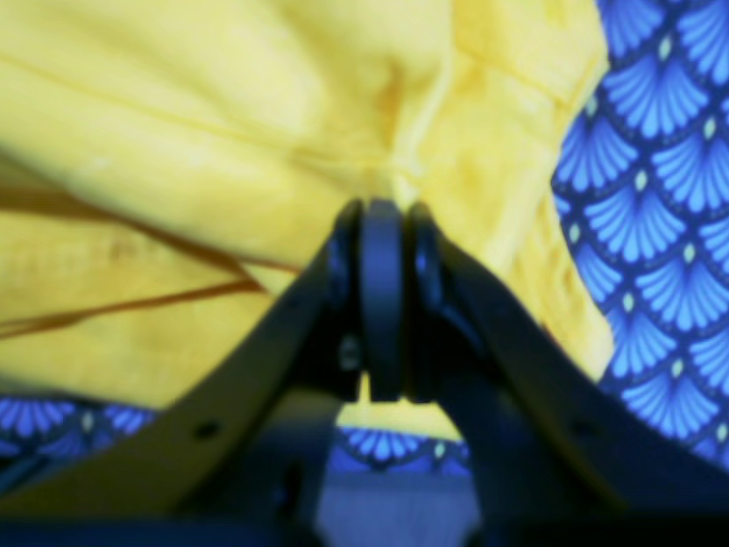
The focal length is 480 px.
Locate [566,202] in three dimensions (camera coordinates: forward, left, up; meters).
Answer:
(0.148, -0.064, 0.023)

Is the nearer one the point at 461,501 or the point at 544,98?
the point at 544,98

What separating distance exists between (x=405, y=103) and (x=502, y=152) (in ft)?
0.099

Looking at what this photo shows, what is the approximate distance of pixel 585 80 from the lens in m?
0.134

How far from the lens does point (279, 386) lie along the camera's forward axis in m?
0.068

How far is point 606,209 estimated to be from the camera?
148 millimetres

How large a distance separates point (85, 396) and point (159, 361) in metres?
0.029

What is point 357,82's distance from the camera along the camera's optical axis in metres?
0.129

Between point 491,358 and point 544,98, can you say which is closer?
point 491,358

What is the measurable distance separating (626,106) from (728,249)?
0.190 feet

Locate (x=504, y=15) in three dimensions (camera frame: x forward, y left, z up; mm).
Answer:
(125, -38, 70)

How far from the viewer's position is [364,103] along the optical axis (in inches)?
5.15

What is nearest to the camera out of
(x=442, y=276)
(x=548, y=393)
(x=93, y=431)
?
(x=548, y=393)

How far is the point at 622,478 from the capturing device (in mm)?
49

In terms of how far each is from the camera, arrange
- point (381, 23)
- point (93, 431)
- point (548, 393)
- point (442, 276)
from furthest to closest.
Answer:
point (93, 431) → point (381, 23) → point (442, 276) → point (548, 393)

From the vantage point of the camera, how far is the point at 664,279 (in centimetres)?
15.0

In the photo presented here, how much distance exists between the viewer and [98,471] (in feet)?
0.177

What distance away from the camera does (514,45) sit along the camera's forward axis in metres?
0.126

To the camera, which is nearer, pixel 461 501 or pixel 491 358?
pixel 491 358

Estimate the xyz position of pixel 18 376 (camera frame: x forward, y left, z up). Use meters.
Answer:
(0.147, 0.100, -0.030)

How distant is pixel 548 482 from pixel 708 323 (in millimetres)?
131

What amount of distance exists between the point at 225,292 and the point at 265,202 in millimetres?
30

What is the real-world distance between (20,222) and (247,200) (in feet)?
0.214
